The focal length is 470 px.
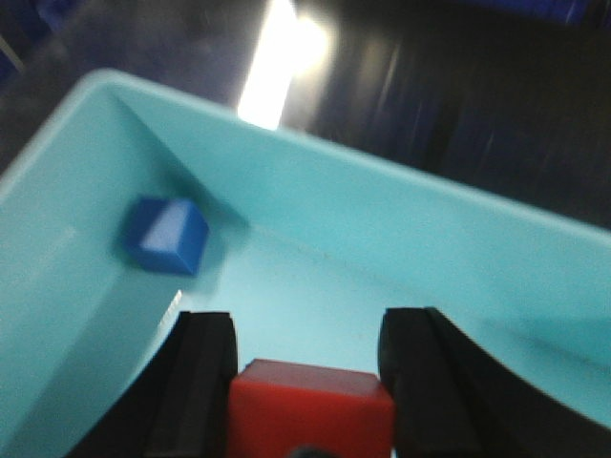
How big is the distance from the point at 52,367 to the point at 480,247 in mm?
251

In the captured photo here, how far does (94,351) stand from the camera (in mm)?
289

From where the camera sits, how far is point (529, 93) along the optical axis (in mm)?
369

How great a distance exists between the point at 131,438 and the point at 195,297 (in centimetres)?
23.3

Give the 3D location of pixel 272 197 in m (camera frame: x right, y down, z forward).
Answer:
(-0.019, -0.010, 0.276)

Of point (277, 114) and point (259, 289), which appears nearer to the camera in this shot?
point (259, 289)

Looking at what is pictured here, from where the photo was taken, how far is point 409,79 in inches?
15.29

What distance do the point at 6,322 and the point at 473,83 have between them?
13.95 inches

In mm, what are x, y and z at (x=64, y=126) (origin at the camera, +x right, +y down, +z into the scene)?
(-121, -44, 240)

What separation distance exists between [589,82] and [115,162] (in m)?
0.349

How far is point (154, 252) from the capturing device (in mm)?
281

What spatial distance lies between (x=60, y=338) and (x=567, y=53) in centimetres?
42.3

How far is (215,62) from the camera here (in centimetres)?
41.6

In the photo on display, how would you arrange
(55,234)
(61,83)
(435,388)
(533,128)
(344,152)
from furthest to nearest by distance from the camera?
1. (61,83)
2. (533,128)
3. (55,234)
4. (344,152)
5. (435,388)

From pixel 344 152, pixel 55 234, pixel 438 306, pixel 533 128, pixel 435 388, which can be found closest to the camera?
pixel 435 388

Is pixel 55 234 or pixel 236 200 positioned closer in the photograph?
pixel 55 234

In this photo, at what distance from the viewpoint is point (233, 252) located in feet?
1.032

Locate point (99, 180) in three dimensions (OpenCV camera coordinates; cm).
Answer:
(-11.4, -1.8, 26.3)

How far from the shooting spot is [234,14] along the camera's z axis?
445 mm

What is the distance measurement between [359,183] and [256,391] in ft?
0.491

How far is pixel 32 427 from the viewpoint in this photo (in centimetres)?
27.0

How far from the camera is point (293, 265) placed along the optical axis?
12.06 inches
